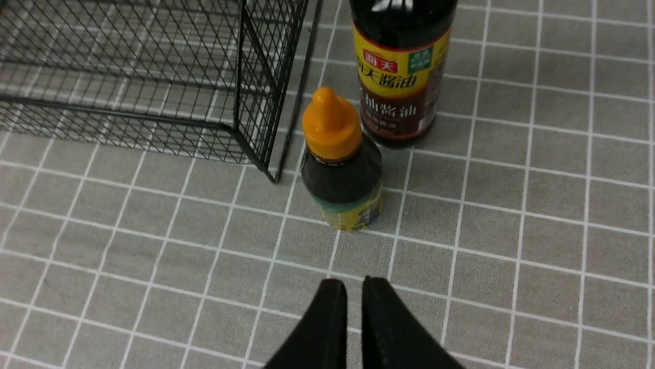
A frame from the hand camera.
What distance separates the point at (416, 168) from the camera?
40.8 centimeters

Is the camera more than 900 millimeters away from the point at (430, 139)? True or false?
false

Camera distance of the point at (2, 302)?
40.5 centimeters

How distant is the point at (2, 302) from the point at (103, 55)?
25.6 centimeters

